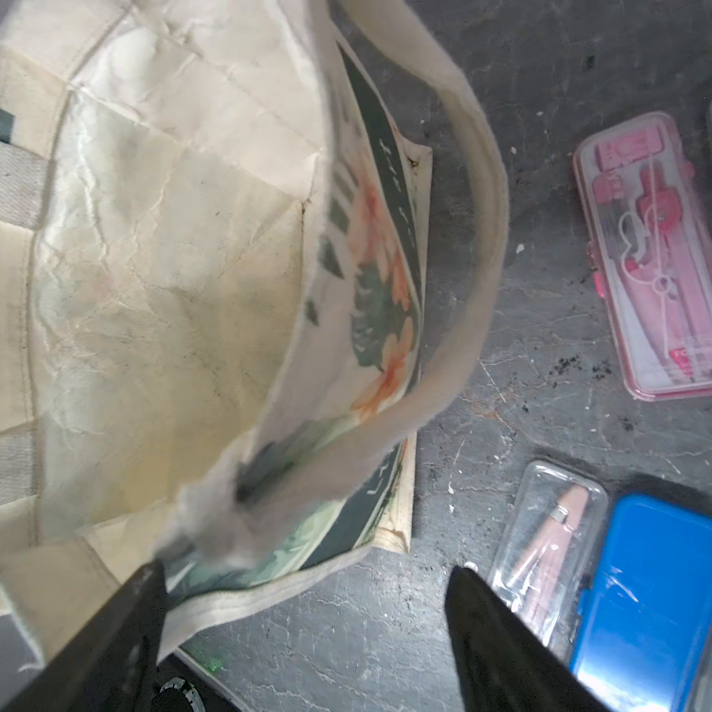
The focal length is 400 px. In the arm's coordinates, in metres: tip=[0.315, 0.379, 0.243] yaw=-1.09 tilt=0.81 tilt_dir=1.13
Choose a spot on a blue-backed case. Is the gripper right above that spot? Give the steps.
Blue-backed case: pixel (649, 604)
Going straight down, the gripper lands at: (488, 476)
Error right in the image ≈ 0.083 m
Error up in the image ≈ -0.059 m
Image right, in the arm's axes = (cos(yaw), sin(yaw)) = (cos(-1.09), sin(-1.09)) = (0.462, -0.887)
Image up, in the arm's axes = (-sin(yaw), cos(yaw)) = (0.887, 0.462)
Move = error right * image right + error up * image up = 0.083 * (0.462, -0.887) + (-0.059) * (0.887, 0.462) = (-0.014, -0.101) m
New position = tip + move = (0.315, 0.379) + (-0.014, -0.101) = (0.301, 0.278) m
Length of the move = sqrt((-0.014)^2 + (-0.101)^2) = 0.102 m
Lined up (within 0.02 m)? 0.102 >= 0.02, so no
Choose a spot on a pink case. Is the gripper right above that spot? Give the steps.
Pink case: pixel (658, 277)
Going straight down, the gripper lands at: (488, 476)
Error right in the image ≈ 0.103 m
Error up in the image ≈ 0.117 m
Image right, in the arm's axes = (cos(yaw), sin(yaw)) = (cos(-1.09), sin(-1.09)) = (0.462, -0.887)
Image up, in the arm's axes = (-sin(yaw), cos(yaw)) = (0.887, 0.462)
Move = error right * image right + error up * image up = 0.103 * (0.462, -0.887) + 0.117 * (0.887, 0.462) = (0.151, -0.037) m
New position = tip + move = (0.315, 0.379) + (0.151, -0.037) = (0.466, 0.342) m
Length of the move = sqrt(0.151^2 + (-0.037)^2) = 0.155 m
Lined up (within 0.02 m)? 0.155 >= 0.02, so no
